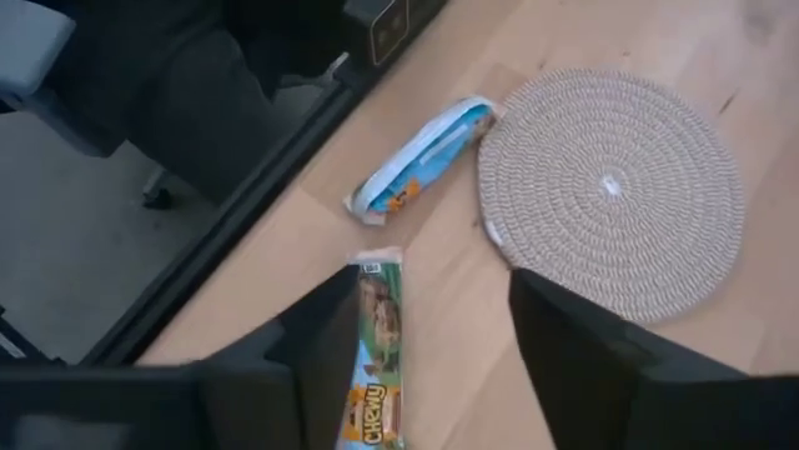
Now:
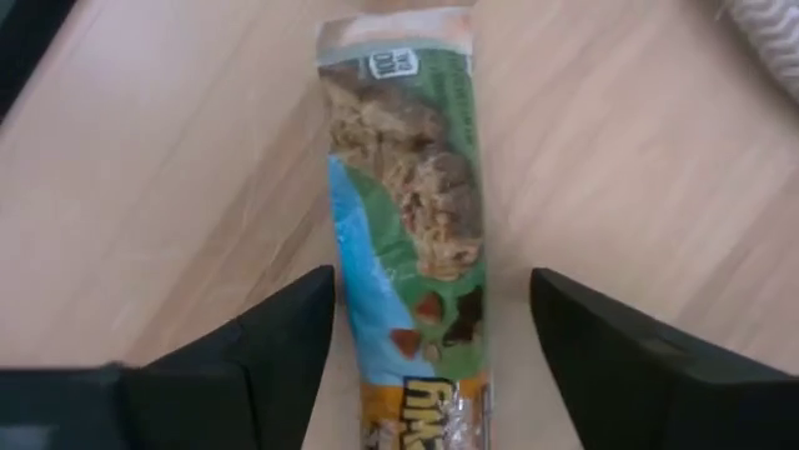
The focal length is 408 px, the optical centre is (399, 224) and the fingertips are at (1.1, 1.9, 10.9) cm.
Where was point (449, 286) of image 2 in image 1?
[387, 349]
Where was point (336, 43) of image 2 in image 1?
[353, 259]
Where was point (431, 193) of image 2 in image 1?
[382, 314]
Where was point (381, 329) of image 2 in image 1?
[360, 365]
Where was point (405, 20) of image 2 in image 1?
[378, 252]
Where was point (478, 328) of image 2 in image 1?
[396, 367]
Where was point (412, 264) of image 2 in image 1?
[374, 341]
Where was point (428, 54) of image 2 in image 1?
[384, 265]
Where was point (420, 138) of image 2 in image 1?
[379, 294]
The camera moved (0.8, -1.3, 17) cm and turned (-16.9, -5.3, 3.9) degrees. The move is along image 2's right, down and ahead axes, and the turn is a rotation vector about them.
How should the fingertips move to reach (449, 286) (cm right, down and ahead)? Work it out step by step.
Match in image 1: (387, 349)
Lens distortion: small
With the camera's turn undone = (387, 349) rotated by (16.9, 5.3, -3.9) degrees = (429, 224)
Shift in y = 224 - 286 = -62 px
Pixels from centre = 224 - 224 = 0 px
Depth = (focal length * move down - pixels from centre * move ahead) / shift = (408 * (-1.3) - 0 * 17) / (-62) = (-530.4 - 0) / (-62) = -530.4 / (-62) = 8.6 cm
Right of the camera = (x - centre x) * depth / focal length = (449 - 399) * 8.6 / 408 = 1.1 cm
Down from the camera = (y - centre y) * depth / focal length = (286 - 224) * 8.6 / 408 = 1.3 cm
Offset = (right, down, depth) - fingertips = (1.1, 1.3, 8.6) - (1.1, 1.9, 10.9) = (0.0, -0.6, -2.3) cm
Between the fingers? maybe
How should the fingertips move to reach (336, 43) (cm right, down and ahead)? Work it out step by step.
Match in image 1: (353, 259)
Lens distortion: small
With the camera's turn undone = (353, 259) rotated by (16.9, 5.3, -3.9) degrees = (389, 139)
Shift in y = 139 - 43 = 96 px
Pixels from centre = 139 - 224 = -85 px
Depth = (focal length * move down - pixels from centre * move ahead) / shift = (408 * (-1.3) - (-85) * 17) / 96 = (-530.4 - (-1445)) / 96 = 914.6 / 96 = 9.5 cm
Right of the camera = (x - centre x) * depth / focal length = (336 - 399) * 9.5 / 408 = -1.5 cm
Down from the camera = (y - centre y) * depth / focal length = (43 - 224) * 9.5 / 408 = -4.2 cm
Offset = (right, down, depth) - fingertips = (-1.5, -4.2, 9.5) - (1.1, 1.9, 10.9) = (-2.6, -6.1, -1.4) cm
Between the fingers? no
